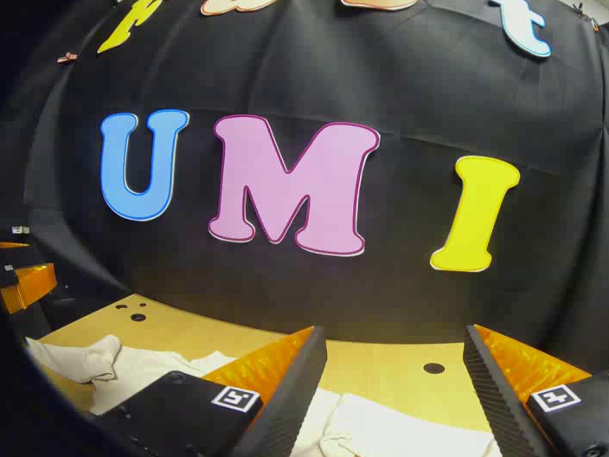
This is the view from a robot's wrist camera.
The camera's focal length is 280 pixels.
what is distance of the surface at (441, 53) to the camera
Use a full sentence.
The camera is separated from the surface at (441, 53) by 458 mm.

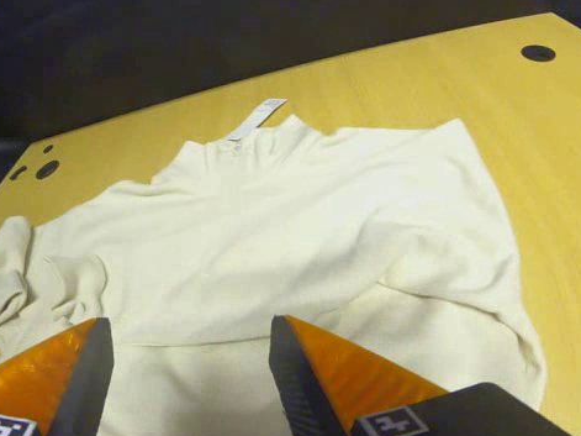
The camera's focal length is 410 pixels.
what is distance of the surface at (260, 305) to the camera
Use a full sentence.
The camera is separated from the surface at (260, 305) by 336 mm.

